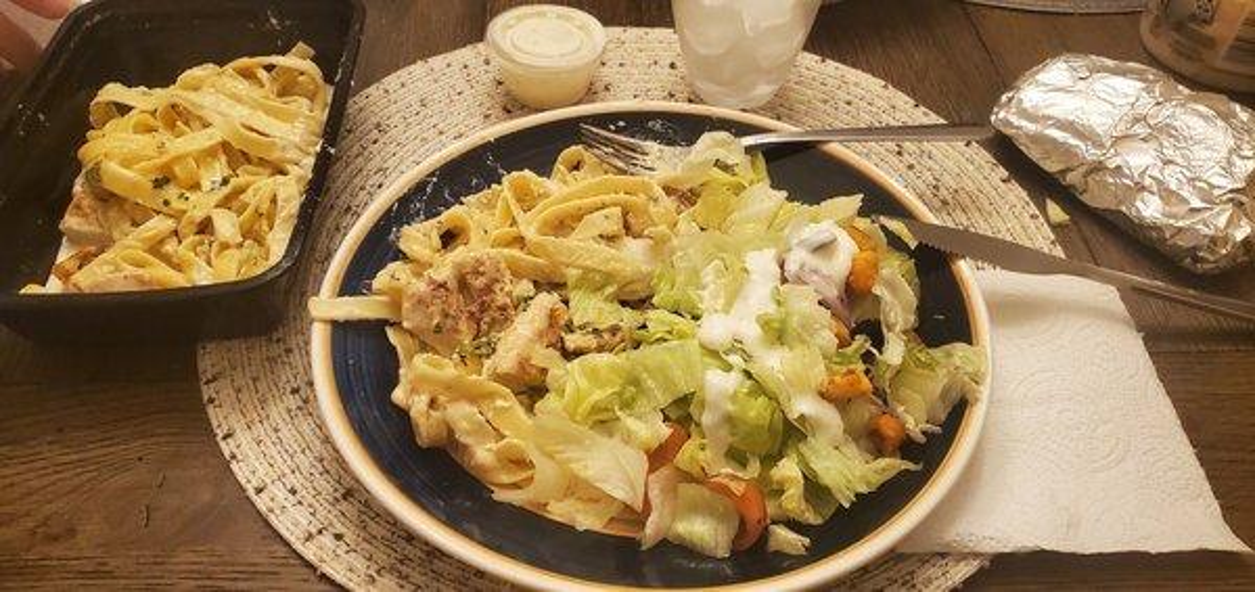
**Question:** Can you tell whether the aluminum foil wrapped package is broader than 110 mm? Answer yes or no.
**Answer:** no

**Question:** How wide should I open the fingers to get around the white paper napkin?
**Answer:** 121 mm

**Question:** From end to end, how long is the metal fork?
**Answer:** 187 mm

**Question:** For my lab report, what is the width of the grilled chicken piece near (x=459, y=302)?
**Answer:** 31 mm

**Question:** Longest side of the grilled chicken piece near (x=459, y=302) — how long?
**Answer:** 46 mm

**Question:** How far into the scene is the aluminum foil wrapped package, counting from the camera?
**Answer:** 618 mm

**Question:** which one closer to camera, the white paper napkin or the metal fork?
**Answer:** the white paper napkin

